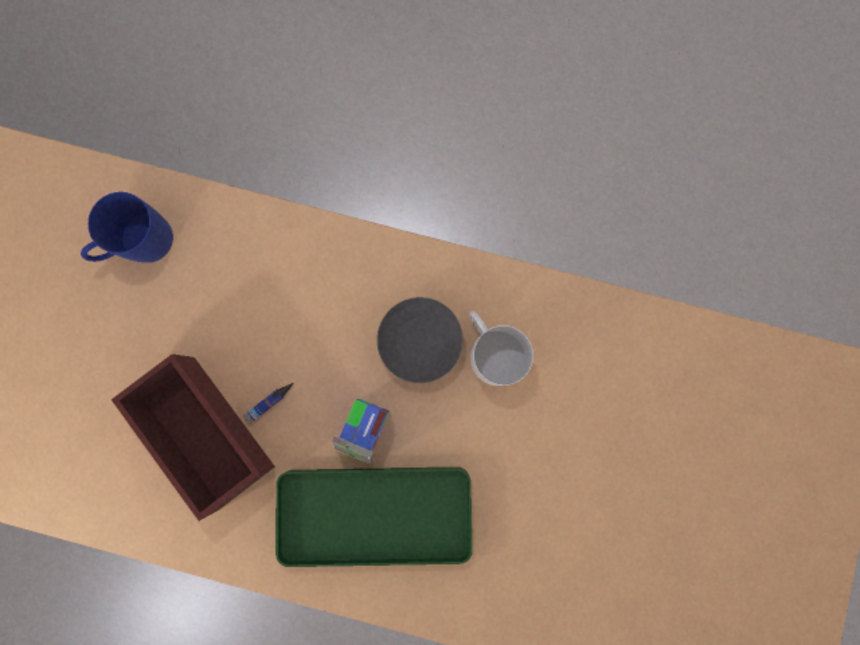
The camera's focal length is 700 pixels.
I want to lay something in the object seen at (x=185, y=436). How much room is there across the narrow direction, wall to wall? 9.7 cm
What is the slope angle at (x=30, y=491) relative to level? 0°
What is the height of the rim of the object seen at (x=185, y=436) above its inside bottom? 9.5 cm
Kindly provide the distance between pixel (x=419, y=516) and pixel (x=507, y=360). 29.6 cm
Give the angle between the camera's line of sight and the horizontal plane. 84°
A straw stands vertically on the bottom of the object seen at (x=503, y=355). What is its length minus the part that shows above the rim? 8.9 cm
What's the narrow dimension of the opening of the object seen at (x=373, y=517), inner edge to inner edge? 14.3 cm
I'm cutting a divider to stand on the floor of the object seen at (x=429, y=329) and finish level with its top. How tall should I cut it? 3.9 cm
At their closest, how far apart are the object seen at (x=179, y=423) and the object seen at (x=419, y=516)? 1.8 cm
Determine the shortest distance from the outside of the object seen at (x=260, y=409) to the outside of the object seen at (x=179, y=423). 1.0 cm
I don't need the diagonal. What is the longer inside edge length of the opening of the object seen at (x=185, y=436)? 21.3 cm
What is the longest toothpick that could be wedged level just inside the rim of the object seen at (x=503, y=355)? 9.1 cm
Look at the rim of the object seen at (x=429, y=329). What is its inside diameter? 13.9 cm
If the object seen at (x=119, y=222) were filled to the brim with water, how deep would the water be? 10.9 cm
